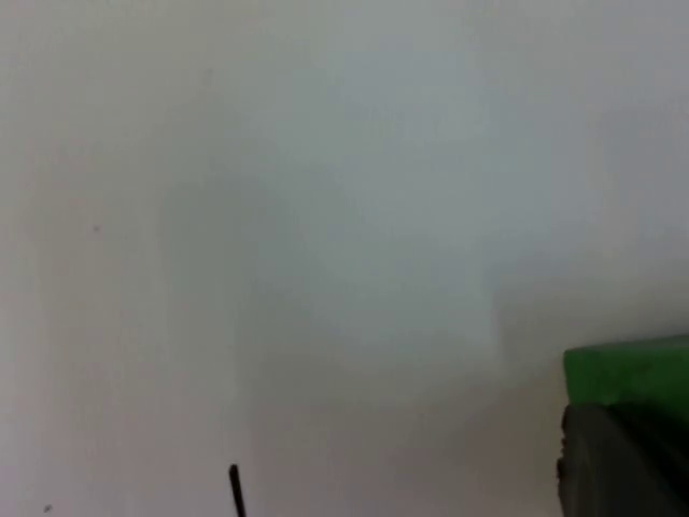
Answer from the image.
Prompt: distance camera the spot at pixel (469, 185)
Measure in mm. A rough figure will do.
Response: 157 millimetres.

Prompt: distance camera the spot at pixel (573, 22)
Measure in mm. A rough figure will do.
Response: 167 millimetres.

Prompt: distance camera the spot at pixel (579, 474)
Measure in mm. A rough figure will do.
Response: 107 millimetres.

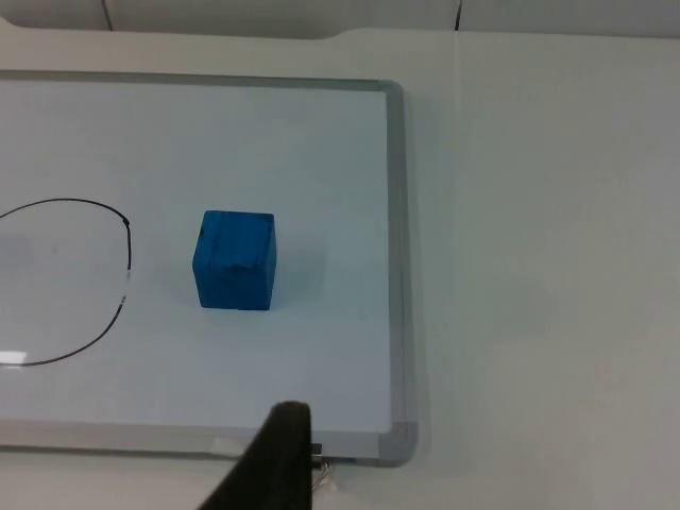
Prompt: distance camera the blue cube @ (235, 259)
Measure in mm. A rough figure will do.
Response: 427 millimetres.

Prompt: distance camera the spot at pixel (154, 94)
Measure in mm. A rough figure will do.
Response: 627 millimetres.

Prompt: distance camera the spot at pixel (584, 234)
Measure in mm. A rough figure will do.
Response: 519 millimetres.

